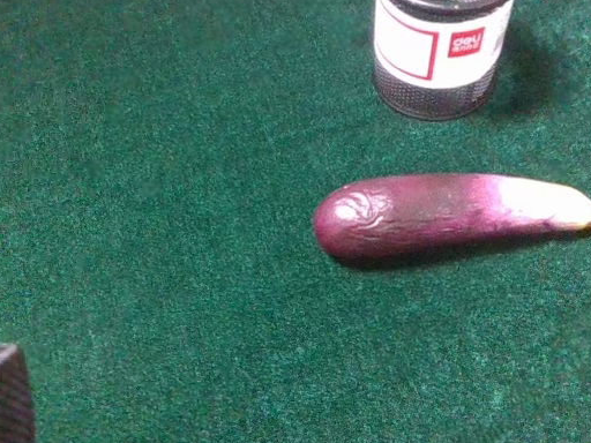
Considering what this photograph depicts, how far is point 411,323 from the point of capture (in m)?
0.385

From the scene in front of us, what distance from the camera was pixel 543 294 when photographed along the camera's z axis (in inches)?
15.33

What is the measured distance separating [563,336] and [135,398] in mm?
228

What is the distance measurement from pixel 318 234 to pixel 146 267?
105 millimetres

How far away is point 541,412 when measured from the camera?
1.172ft

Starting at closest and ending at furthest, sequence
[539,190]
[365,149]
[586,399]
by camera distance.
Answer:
[586,399] → [539,190] → [365,149]

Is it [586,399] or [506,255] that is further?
[506,255]

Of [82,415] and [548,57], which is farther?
[548,57]

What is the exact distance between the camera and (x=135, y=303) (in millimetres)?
400

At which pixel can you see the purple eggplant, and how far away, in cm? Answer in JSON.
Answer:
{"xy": [451, 214], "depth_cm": 37.7}

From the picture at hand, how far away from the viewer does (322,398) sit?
36.6 cm

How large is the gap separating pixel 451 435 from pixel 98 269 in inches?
8.54

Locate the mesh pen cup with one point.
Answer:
(446,22)

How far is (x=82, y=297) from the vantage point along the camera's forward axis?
404 mm

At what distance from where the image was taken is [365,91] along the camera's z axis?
0.472m

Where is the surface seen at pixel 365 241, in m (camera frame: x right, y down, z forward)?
(0.038, 0.011, 0.378)

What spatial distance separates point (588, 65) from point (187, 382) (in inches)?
13.01

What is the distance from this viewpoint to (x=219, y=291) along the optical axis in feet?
1.316

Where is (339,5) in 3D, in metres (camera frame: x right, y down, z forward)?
(0.033, -0.159, 0.516)
